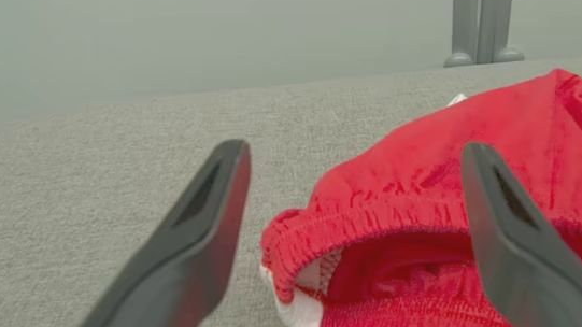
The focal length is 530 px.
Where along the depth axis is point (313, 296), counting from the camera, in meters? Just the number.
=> 0.176
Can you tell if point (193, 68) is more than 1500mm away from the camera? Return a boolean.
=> false
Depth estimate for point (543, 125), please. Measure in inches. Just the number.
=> 7.0
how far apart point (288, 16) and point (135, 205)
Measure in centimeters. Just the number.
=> 43.4
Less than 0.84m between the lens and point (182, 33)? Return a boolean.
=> true
